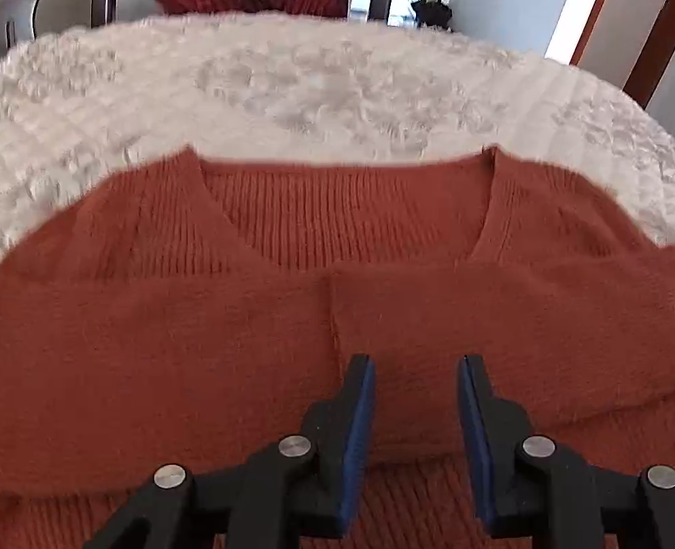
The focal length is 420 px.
Q: Give the pixel coordinates of the rust-orange knit sweater.
A: 257,333
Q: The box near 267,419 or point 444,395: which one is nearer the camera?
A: Not in the image.
Q: Which of point 359,364 and point 251,333 is at the greater distance from the camera?
A: Point 251,333.
Q: How far does the camera sit from the white quilted table cover near 298,95 in metres?
A: 0.275 meters.
Q: In terms of distance to the camera, which is greater: point 575,9 or point 606,531?
A: Point 575,9.
